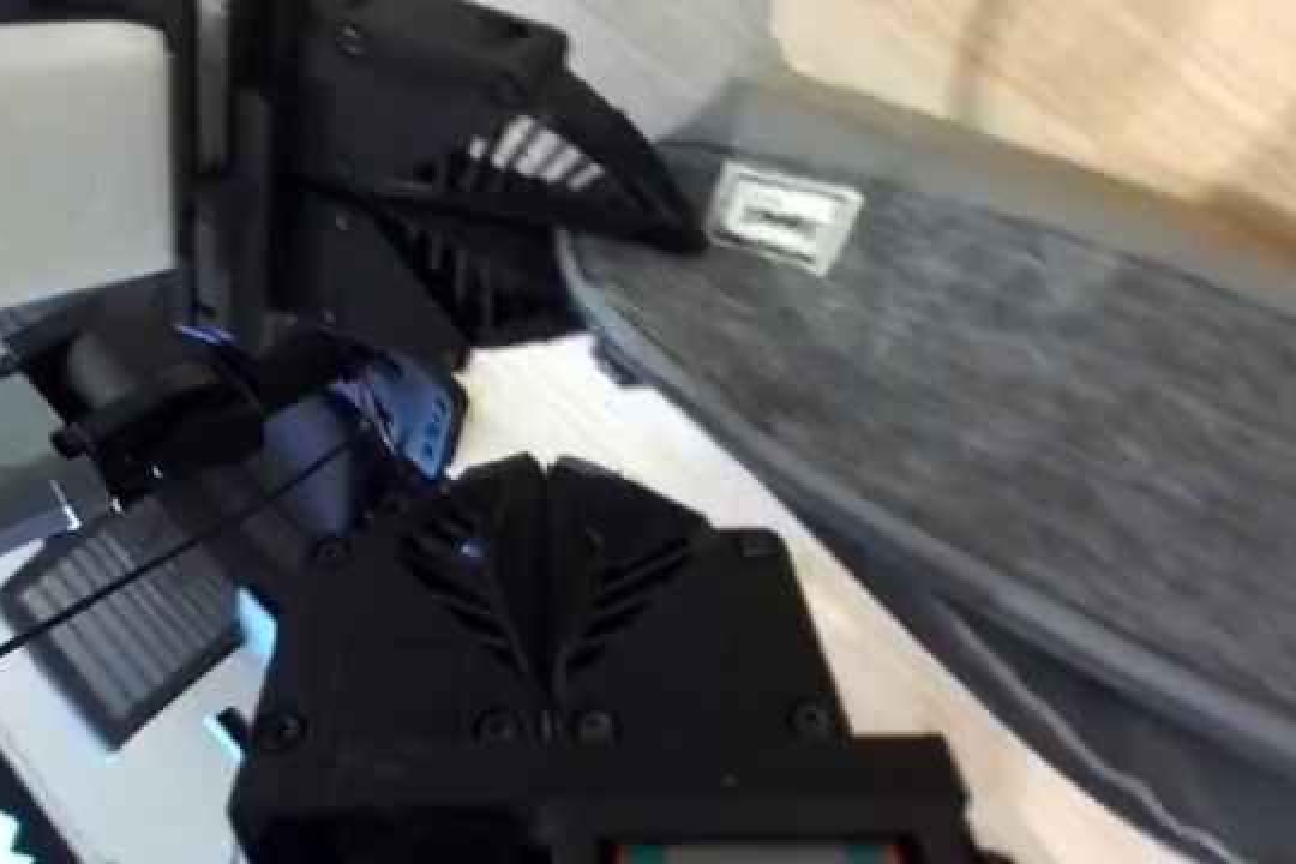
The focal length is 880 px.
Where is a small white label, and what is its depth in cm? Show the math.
Pixel: (781, 214)
Edge pixels: (769, 256), (795, 176)
Apparent size = √((795 - 769)² + (256 - 176)²) = 84 px
Physical size ≈ 2.0 cm
Distance from the camera = focal length × physical size / apparent size = 880 × 2.0 / 84 = 21.0 cm
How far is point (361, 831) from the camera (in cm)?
9.9
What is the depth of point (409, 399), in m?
0.45
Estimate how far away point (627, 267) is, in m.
0.21
